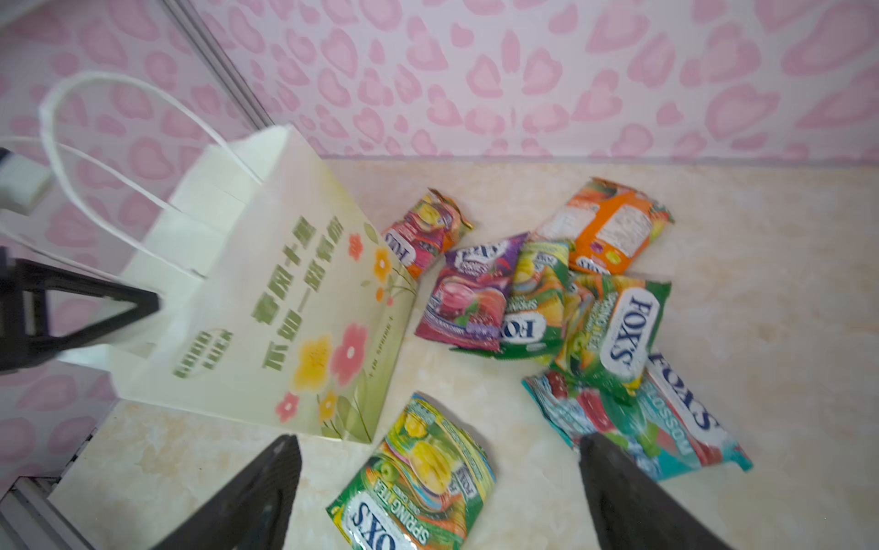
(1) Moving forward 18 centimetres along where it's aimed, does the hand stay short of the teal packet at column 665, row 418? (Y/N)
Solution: N
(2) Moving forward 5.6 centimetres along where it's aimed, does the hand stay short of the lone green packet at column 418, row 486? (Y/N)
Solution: Y
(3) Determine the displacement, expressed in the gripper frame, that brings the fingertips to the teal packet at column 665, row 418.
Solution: 20.7 centimetres right, then 14.4 centimetres down, then 13.5 centimetres forward
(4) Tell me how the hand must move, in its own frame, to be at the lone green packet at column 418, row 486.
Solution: 2.0 centimetres left, then 23.5 centimetres down, then 13.2 centimetres forward
